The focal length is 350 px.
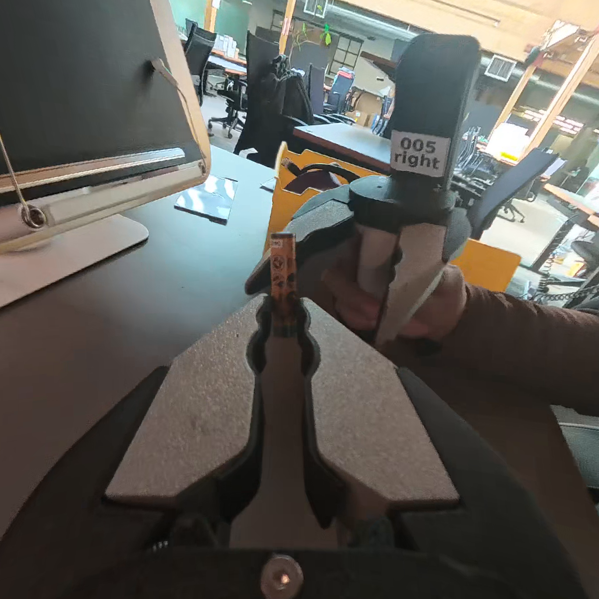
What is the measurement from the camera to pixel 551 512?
243 mm

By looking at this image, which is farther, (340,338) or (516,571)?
(340,338)

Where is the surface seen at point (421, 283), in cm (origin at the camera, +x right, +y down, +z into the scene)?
(6.2, -0.7, 18.4)

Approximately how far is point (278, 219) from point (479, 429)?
0.28 meters

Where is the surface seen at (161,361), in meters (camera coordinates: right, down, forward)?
(-0.100, 0.046, 0.247)

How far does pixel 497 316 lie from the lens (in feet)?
1.13

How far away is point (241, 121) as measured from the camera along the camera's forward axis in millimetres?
4804

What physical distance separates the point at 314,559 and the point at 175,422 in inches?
1.65

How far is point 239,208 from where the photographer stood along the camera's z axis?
557 millimetres

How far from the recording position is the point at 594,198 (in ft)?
14.59

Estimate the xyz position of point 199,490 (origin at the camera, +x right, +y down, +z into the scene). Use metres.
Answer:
(-0.019, 0.036, 0.062)

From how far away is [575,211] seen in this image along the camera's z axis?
2.99 metres

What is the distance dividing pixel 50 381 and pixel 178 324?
0.10 meters

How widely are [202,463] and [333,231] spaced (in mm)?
181

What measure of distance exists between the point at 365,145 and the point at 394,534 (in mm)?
2116

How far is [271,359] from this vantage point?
28.8cm

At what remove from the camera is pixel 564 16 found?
5.27m

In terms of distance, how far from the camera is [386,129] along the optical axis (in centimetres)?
260.8

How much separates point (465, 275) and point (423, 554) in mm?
399
